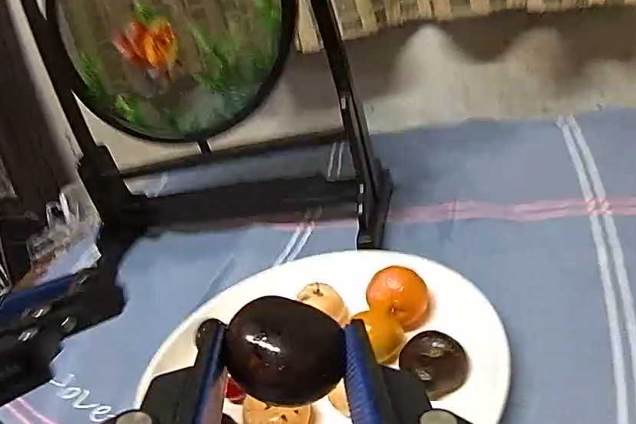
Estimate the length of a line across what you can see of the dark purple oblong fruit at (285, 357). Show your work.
Real size ≈ 2.8 cm
Edge pixels: (285, 298), (285, 406)
Size in pixels = 406 - 298 = 108 px
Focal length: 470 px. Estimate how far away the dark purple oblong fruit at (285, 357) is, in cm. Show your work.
Depth = focal length × real size / size in pixels = 470 × 2.8 / 108 = 12.2 cm
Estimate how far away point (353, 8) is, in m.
0.865
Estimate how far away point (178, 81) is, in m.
0.472
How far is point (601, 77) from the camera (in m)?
0.829
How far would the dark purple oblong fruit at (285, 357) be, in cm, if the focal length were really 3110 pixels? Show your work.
Depth = focal length × real size / size in pixels = 3110 × 2.8 / 108 = 80.6 cm
